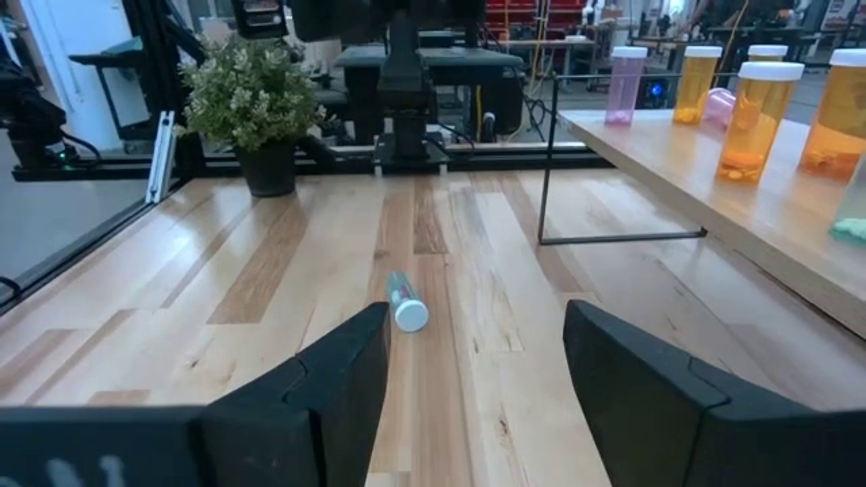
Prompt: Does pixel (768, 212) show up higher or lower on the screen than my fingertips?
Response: Higher.

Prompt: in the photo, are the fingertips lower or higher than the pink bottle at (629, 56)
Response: Lower.

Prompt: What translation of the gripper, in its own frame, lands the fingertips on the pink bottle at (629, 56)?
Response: 14.6 cm right, 7.5 cm up and 29.3 cm forward.

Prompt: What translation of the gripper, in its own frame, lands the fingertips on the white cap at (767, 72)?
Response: 15.9 cm right, 6.0 cm up and 14.5 cm forward.

